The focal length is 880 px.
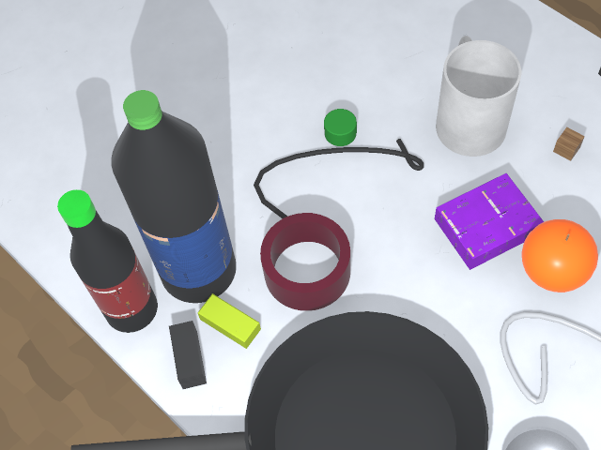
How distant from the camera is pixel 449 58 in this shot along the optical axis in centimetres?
100.7

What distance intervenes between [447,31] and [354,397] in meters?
0.518

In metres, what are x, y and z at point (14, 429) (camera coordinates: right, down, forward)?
(-0.540, 0.388, 1.676)

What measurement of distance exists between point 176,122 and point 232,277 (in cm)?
26.6

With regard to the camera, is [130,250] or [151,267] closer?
[130,250]

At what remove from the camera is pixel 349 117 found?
3.530 ft

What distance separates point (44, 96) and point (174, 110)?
0.570 feet

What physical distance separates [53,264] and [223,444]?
0.316m

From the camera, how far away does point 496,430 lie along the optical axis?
2.973 ft

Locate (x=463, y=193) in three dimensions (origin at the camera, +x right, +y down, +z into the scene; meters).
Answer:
(0.193, -0.037, 1.045)

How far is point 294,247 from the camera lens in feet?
3.355

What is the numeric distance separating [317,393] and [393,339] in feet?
0.322

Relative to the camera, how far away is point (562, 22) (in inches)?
45.81

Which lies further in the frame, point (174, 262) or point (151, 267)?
point (151, 267)

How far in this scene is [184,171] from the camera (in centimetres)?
78.9

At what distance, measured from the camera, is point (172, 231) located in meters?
0.848

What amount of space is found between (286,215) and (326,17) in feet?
1.016

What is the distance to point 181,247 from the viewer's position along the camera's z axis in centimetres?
87.7

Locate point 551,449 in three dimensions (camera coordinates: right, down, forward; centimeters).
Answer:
(25.2, 22.6, 88.6)

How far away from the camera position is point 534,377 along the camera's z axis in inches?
36.67
